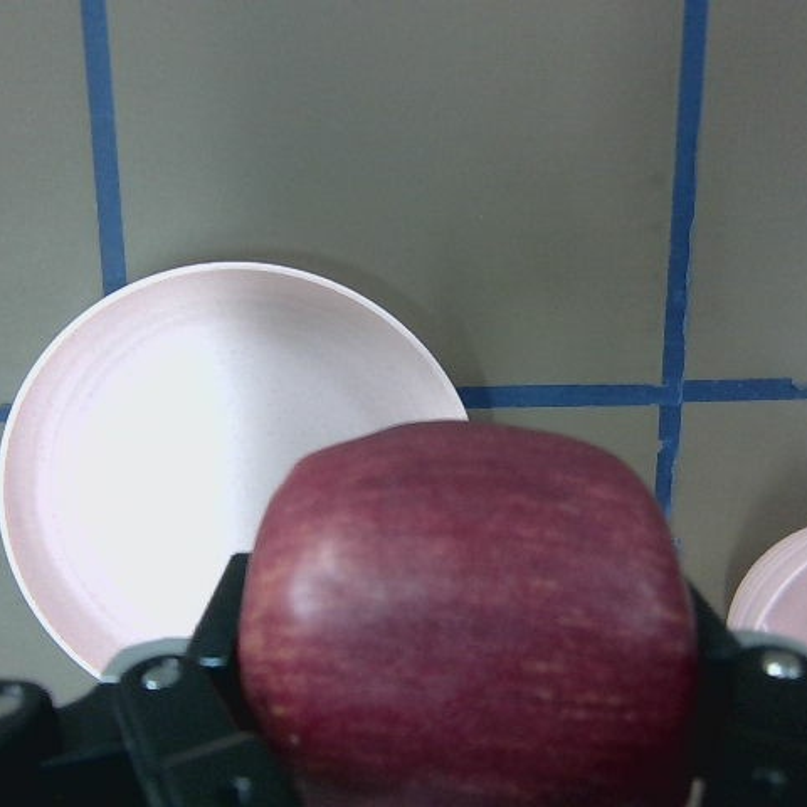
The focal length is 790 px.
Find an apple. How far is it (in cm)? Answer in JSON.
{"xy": [466, 631], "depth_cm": 11.2}
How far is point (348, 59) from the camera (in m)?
0.320
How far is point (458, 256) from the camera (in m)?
0.339
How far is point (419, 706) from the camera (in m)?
0.110
